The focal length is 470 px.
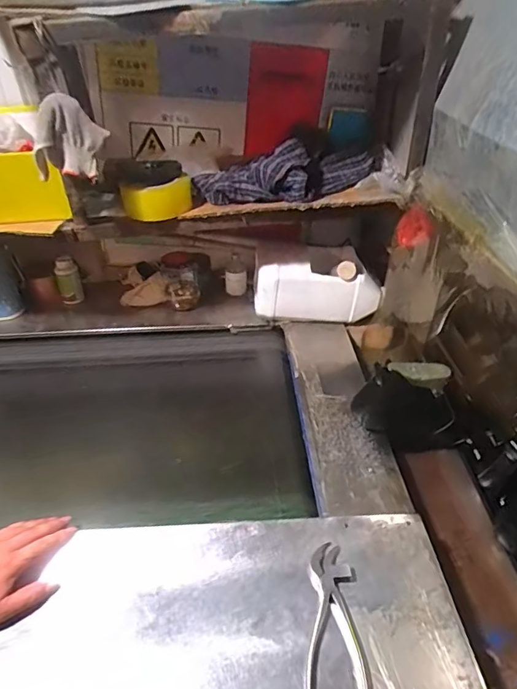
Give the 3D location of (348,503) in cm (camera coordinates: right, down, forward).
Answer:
(12.4, 21.9, 64.7)

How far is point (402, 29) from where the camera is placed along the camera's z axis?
0.81 metres

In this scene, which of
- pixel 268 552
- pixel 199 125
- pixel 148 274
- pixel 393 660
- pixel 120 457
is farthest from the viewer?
pixel 148 274

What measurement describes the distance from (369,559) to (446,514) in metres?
0.20

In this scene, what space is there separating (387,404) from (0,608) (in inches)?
22.81

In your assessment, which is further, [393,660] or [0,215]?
[0,215]

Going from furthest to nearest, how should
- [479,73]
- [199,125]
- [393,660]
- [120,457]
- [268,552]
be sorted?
[199,125], [120,457], [479,73], [268,552], [393,660]

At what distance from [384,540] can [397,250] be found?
56.4cm

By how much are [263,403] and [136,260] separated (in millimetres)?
520

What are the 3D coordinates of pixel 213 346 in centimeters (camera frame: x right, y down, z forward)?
(-9.4, 0.3, 98.5)

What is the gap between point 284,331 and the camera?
1.02m

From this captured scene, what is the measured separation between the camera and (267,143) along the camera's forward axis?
3.389 ft

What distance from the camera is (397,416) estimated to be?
759mm

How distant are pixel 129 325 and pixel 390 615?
2.383 ft

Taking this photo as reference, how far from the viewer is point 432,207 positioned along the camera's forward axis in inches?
30.33

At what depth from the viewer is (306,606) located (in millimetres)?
543

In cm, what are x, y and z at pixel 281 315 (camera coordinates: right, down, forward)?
(4.9, -6.1, 100.7)

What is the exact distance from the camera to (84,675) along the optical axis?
49.5cm

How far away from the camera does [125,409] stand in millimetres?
855

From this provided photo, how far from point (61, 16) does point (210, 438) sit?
0.64 m

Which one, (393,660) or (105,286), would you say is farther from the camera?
(105,286)

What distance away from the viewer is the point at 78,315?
1.02 metres

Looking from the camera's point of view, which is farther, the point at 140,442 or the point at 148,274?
the point at 148,274
